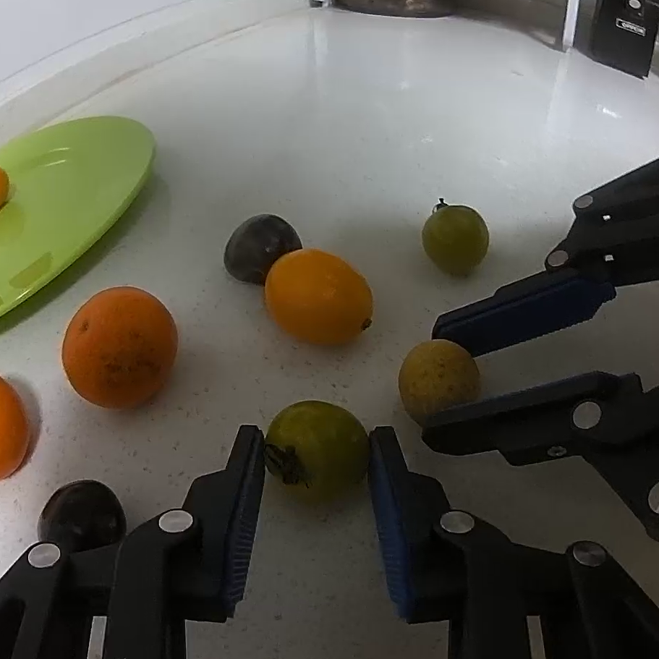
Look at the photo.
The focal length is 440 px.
Sliding the green persimmon-like fruit at [317, 451] over to the green plate at [90, 161] would move it in the image in this vertical direction: up.
The yellow-orange citrus at [319, 296] is offset from the green plate at [90, 161], in the camera's directions, by 0.146 meters right, 0.096 meters down and 0.108 meters back.
The green persimmon-like fruit at [317, 451], as compared with the green plate at [90, 161], is found further to the right in the image.
